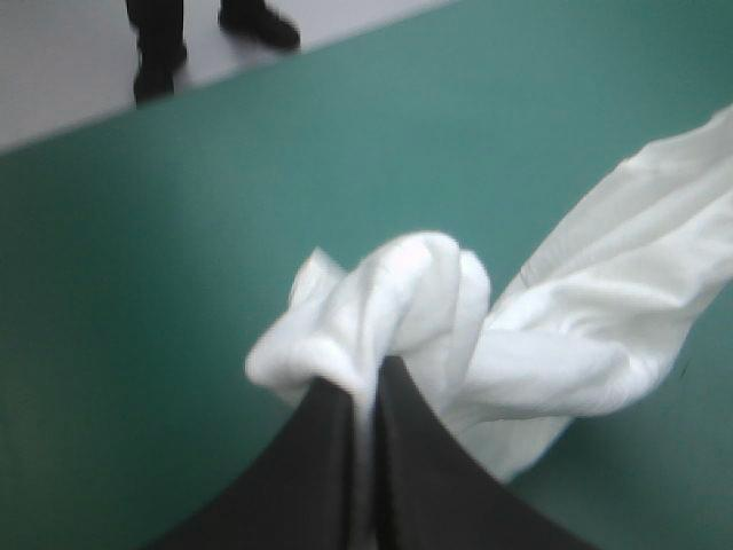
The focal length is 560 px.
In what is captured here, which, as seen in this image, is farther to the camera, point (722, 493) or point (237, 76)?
point (237, 76)

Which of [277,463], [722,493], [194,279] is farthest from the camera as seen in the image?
[194,279]

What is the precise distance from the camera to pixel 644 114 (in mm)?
605

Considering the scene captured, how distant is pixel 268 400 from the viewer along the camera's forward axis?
47.2 centimetres

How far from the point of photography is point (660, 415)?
443mm

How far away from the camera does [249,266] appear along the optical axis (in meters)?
0.53

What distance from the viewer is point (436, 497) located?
69 millimetres

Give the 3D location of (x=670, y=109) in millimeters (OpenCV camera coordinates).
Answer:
(327, -146, 607)

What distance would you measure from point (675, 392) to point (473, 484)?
0.45m

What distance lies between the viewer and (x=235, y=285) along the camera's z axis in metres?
0.52

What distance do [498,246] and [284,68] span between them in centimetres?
31.8

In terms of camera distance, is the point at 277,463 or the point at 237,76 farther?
the point at 237,76

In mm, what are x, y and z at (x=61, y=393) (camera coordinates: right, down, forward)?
(-251, 123, 478)

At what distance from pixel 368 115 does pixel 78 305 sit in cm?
34.1

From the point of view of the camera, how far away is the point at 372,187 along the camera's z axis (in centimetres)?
56.9

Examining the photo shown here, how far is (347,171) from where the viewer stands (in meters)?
0.58

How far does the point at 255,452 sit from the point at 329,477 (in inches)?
16.09

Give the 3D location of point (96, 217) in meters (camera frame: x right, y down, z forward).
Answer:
(-0.261, -0.029, 0.561)

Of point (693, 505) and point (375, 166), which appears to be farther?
point (375, 166)

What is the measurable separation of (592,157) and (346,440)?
56.0 cm

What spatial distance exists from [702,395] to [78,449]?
0.50 meters

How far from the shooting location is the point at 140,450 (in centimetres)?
45.4

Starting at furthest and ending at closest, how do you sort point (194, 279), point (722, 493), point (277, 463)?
point (194, 279)
point (722, 493)
point (277, 463)
